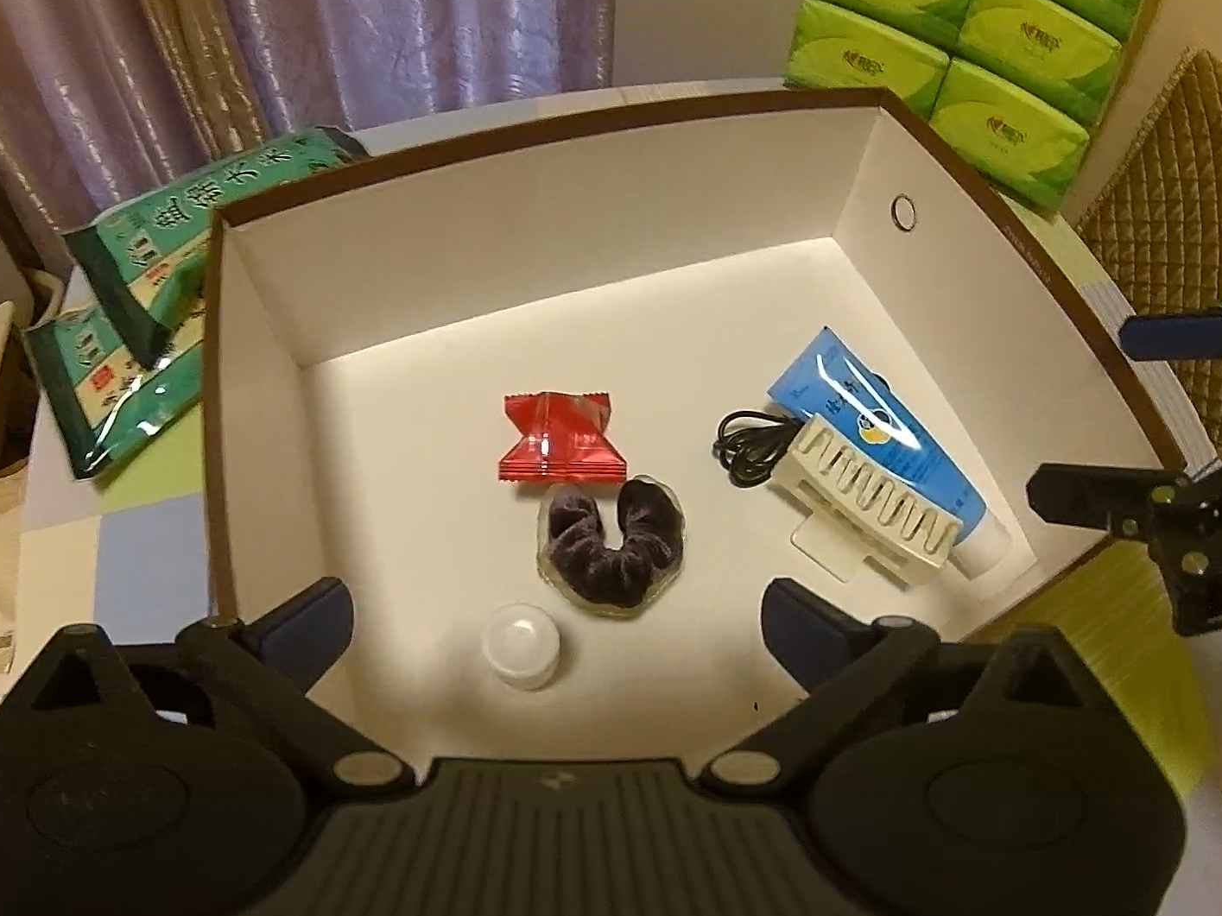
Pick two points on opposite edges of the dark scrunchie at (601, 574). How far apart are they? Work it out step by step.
Real size ~ 5.3 cm
Opposite edges: (547, 543), (682, 543)
Size in the image = 682 - 547 = 135 px
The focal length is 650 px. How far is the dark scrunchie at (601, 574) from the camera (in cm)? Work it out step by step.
Distance from the camera = focal length * real size / size in the image = 650 * 5.3 / 135 = 25.5 cm
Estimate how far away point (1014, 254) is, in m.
0.240
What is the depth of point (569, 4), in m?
1.132
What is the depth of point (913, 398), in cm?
32.1
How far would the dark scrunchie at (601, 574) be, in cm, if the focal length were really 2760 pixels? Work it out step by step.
Distance from the camera = focal length * real size / size in the image = 2760 * 5.3 / 135 = 108.4 cm
